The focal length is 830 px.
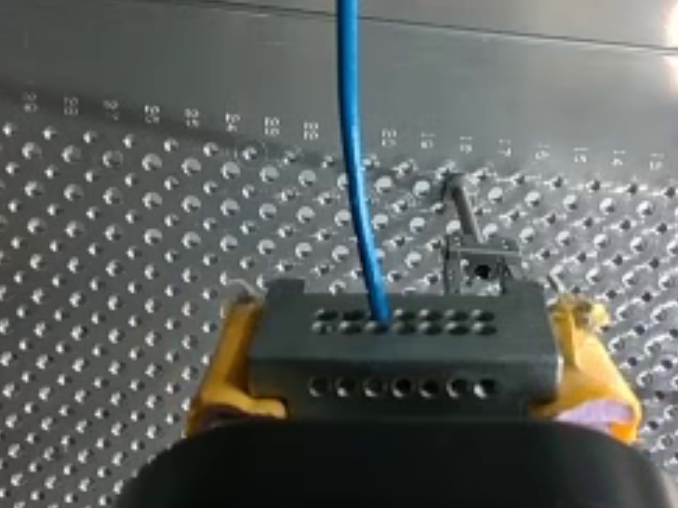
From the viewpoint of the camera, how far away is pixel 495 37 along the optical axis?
407mm

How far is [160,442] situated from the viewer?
19.74 inches

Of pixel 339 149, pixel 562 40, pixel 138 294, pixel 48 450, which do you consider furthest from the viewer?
pixel 48 450

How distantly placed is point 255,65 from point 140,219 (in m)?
0.103

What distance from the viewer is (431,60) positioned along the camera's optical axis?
41.3cm

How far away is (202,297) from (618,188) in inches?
9.11

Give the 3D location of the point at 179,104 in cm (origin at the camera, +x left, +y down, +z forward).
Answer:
(7.9, -7.5, 42.9)

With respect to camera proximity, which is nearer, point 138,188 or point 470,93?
point 470,93

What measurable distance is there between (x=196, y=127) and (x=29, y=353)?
16.6cm

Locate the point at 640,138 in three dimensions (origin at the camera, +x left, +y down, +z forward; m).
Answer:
(-0.154, -0.059, 0.420)

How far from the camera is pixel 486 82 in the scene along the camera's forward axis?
1.362 feet

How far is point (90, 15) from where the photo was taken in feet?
1.363

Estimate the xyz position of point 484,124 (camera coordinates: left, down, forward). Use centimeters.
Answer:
(-7.4, -6.6, 42.3)

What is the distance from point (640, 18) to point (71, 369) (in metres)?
0.358

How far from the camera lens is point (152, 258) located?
45.9cm

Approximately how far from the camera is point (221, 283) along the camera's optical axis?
46.2cm

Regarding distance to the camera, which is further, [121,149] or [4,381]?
[4,381]

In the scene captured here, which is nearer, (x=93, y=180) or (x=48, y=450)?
(x=93, y=180)

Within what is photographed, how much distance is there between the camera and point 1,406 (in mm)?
499

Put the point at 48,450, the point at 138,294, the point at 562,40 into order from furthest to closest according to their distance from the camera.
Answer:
1. the point at 48,450
2. the point at 138,294
3. the point at 562,40

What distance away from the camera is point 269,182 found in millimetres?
440

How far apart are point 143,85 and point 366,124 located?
4.40 inches

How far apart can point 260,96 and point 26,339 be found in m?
0.193
